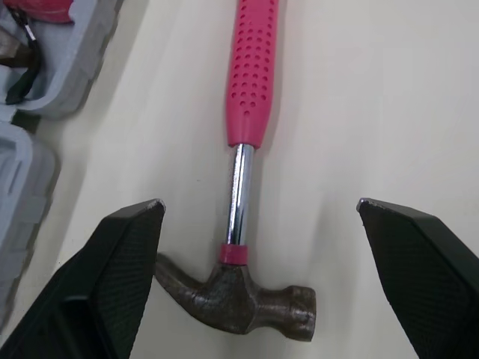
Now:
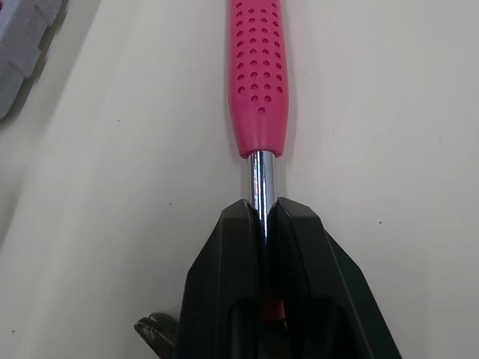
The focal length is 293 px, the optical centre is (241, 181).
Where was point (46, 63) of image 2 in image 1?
[103, 66]
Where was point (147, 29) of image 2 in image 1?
[181, 39]
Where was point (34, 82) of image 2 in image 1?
[95, 82]
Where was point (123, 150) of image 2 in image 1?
[162, 139]
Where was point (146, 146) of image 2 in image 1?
[180, 136]
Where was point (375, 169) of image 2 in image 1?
[353, 161]
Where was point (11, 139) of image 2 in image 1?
[80, 127]
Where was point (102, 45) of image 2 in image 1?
[146, 53]
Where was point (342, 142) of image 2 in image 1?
[330, 139]
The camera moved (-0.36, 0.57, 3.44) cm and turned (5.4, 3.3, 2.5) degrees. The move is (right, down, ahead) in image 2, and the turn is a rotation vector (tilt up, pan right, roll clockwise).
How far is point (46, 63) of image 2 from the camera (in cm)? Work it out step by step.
Match in image 1: (103, 66)
Lens distortion: small
Corrected for the turn = (103, 66) rotated by (-5.4, -3.3, -2.5) degrees = (82, 100)
Shift in y = 100 − 63 = 37 px
Pixels from centre = 100 − 181 = -81 px
Depth = (focal length × move down − pixels from centre × move ahead) ÷ shift = (293 × 0.57 − (-81) × 3.44) ÷ 37 = (167.01 − (-278.64)) ÷ 37 = 445.65 ÷ 37 = 12.0 cm
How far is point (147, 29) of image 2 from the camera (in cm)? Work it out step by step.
Match in image 1: (181, 39)
Lens distortion: small
Corrected for the turn = (181, 39) rotated by (-5.4, -3.3, -2.5) degrees = (161, 73)
Shift in y = 73 − 29 = 44 px
Pixels from centre = 73 − 181 = -108 px
Depth = (focal length × move down − pixels from centre × move ahead) ÷ shift = (293 × 0.57 − (-108) × 3.44) ÷ 44 = (167.01 − (-371.52)) ÷ 44 = 538.53 ÷ 44 = 12.2 cm
